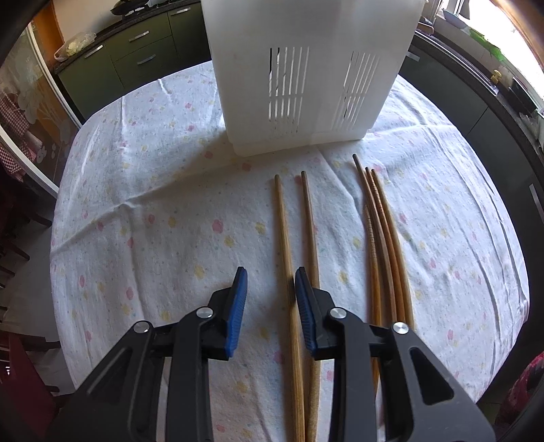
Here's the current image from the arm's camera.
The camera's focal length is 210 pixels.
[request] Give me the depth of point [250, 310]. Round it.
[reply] around 12cm
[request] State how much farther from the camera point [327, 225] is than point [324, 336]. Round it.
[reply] around 8cm
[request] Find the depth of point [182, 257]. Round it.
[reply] around 14cm
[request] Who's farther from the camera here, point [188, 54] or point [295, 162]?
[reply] point [188, 54]
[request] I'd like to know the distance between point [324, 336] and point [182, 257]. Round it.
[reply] around 11cm
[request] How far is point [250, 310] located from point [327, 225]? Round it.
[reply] around 8cm
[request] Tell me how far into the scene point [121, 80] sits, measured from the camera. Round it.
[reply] around 97cm
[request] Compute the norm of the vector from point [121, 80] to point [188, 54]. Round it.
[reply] around 56cm
